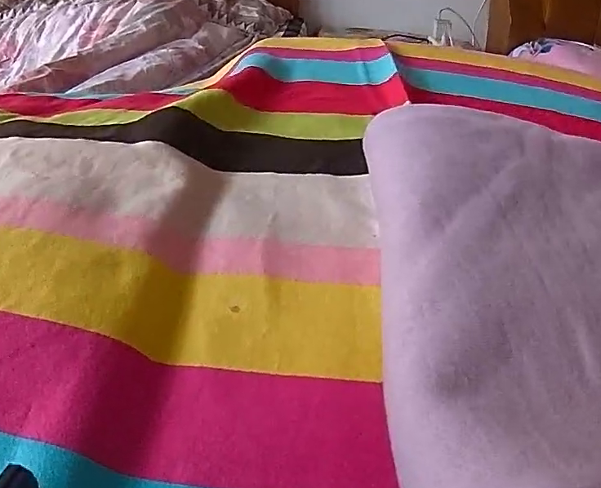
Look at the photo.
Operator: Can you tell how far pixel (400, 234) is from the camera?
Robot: 15.8 centimeters.
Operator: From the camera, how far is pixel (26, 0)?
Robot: 123.3 centimeters.
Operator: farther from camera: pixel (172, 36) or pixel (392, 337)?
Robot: Pixel (172, 36).
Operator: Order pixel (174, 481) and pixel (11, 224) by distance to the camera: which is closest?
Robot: Pixel (174, 481).
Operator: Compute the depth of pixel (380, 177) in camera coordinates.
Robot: 19.4 centimeters.
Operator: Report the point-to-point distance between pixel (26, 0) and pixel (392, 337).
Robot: 158.1 centimeters.
